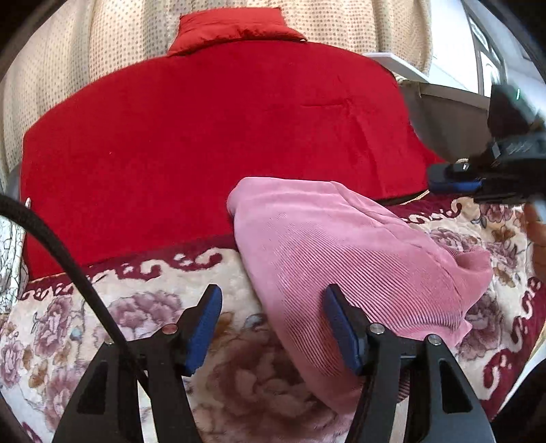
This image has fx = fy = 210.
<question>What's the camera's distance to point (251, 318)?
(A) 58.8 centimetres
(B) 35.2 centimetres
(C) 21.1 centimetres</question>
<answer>C</answer>
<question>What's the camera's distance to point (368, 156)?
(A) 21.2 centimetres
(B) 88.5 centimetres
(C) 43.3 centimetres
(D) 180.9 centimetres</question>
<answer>C</answer>
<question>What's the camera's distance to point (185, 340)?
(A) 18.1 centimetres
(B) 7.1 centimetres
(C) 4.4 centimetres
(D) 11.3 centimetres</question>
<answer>B</answer>
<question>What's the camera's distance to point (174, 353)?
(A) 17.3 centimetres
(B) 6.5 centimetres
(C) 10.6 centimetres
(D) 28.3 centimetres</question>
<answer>B</answer>
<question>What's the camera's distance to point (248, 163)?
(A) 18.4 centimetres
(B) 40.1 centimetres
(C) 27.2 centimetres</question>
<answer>B</answer>
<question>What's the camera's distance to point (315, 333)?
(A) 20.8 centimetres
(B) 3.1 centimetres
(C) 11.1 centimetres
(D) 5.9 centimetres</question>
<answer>C</answer>
